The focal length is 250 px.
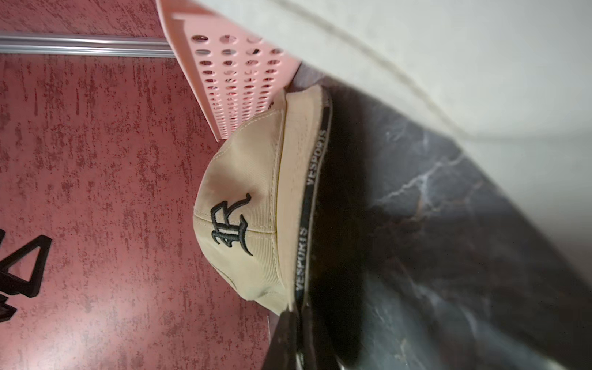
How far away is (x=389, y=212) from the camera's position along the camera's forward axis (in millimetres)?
92

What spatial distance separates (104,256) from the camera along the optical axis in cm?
63.5

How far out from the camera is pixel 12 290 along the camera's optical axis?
0.35 meters

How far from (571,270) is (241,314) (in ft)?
2.54

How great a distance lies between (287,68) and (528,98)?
162 mm

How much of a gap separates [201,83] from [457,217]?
0.603 feet

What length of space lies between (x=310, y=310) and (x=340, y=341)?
76mm

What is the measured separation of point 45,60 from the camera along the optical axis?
61.7 centimetres

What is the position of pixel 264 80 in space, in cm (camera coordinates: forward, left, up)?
(19.7, 2.5, 7.8)

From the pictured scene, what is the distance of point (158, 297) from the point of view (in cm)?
66.1

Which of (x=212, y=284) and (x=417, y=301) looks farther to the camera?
(x=212, y=284)

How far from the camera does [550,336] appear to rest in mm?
46

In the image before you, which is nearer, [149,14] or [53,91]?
[149,14]

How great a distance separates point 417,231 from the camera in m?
0.08

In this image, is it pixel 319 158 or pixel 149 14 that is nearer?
pixel 319 158

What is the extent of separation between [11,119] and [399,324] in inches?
35.77

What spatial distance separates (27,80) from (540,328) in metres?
0.94

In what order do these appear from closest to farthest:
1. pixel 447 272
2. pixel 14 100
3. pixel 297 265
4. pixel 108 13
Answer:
pixel 447 272
pixel 297 265
pixel 108 13
pixel 14 100

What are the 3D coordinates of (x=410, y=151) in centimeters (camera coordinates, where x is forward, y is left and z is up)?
(7.8, -3.6, 1.0)

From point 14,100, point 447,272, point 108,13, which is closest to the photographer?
point 447,272

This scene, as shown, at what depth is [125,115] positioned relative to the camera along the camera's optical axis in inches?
25.79

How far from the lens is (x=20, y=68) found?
0.60m

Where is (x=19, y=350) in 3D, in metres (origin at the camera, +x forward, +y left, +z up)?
(0.590, 0.657, -0.369)
